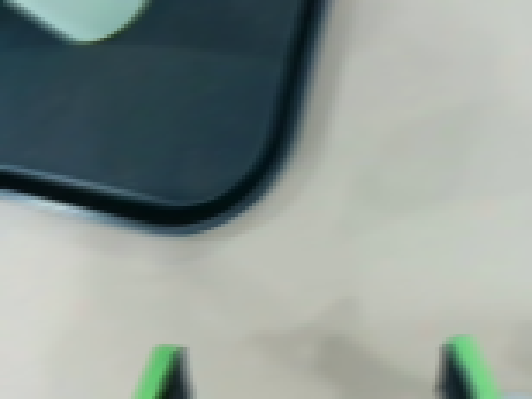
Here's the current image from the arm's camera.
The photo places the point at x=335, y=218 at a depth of 8.1 in.
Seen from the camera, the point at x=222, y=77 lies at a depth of 8.6 in.
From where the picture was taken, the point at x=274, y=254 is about 8.2 in away.
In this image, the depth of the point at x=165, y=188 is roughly 8.6 in.
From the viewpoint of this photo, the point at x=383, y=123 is 8.2 in away.
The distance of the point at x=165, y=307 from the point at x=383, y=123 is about 5.3 in.
